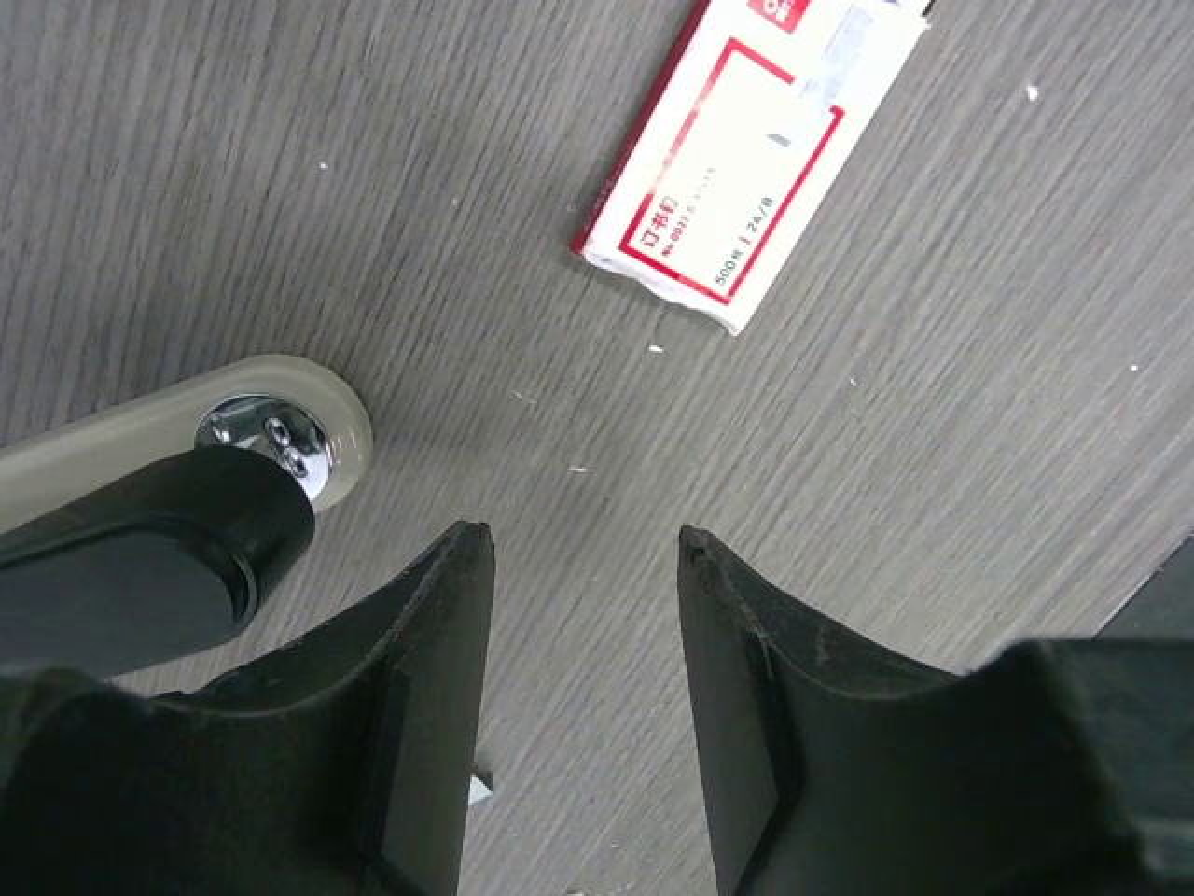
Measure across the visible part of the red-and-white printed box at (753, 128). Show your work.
True span ≈ 3.9 cm
Opposite edges: (661, 73), (834, 177)
Span in pixels = √((834 - 661)² + (177 - 73)²) = 202 px
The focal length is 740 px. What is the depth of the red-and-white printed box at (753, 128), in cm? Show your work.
Distance from the camera = focal length · true span / span in pixels = 740 · 3.9 / 202 = 14.3 cm
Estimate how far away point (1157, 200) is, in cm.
16.6
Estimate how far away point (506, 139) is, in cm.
14.4
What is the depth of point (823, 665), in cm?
7.7
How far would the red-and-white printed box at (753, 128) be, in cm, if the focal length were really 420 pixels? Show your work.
Distance from the camera = focal length · true span / span in pixels = 420 · 3.9 / 202 = 8.1 cm
